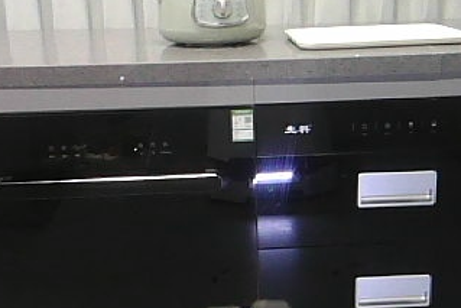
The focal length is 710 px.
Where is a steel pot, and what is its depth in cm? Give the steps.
Location: (204, 10)
Opposite edges: (159, 10), (265, 10)
Apparent size = 265 − 159 = 106 px
Actual size ≈ 23.4 cm
Depth = focal length × actual size / apparent size = 710 × 23.4 / 106 = 156.7 cm
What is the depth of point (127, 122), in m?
1.373
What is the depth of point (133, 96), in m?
1.362
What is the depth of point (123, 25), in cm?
202.0
